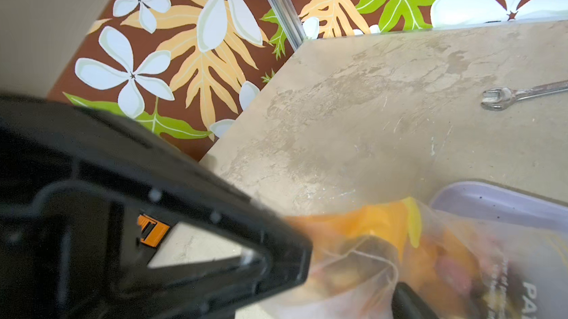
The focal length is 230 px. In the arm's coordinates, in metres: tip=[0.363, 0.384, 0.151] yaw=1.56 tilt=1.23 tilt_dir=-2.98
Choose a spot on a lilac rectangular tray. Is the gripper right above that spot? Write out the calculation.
Lilac rectangular tray: pixel (476, 200)
Where the gripper would land: (313, 296)
Error right in the image ~ 0.105 m
Error up in the image ~ 0.093 m
Image right, in the arm's axes = (cos(yaw), sin(yaw)) = (cos(1.56), sin(1.56)) = (0.011, 1.000)
Image up, in the arm's axes = (-sin(yaw), cos(yaw)) = (-1.000, 0.011)
Move = error right * image right + error up * image up = 0.105 * (0.011, 1.000) + 0.093 * (-1.000, 0.011) = (-0.092, 0.106) m
New position = tip + move = (0.363, 0.384) + (-0.092, 0.106) = (0.271, 0.490) m
Length of the move = sqrt((-0.092)**2 + 0.106**2) = 0.140 m
Lined up (within 0.02 m)? 0.140 >= 0.02, so no
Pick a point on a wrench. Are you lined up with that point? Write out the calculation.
Wrench: pixel (501, 97)
Where the gripper would land: (313, 296)
Error right in the image ~ 0.171 m
Error up in the image ~ 0.197 m
Image right, in the arm's axes = (cos(yaw), sin(yaw)) = (cos(1.56), sin(1.56)) = (0.011, 1.000)
Image up, in the arm's axes = (-sin(yaw), cos(yaw)) = (-1.000, 0.011)
Move = error right * image right + error up * image up = 0.171 * (0.011, 1.000) + 0.197 * (-1.000, 0.011) = (-0.195, 0.173) m
New position = tip + move = (0.363, 0.384) + (-0.195, 0.173) = (0.168, 0.557) m
Length of the move = sqrt((-0.195)**2 + 0.173**2) = 0.261 m
Lined up (within 0.02 m)? 0.261 >= 0.02, so no
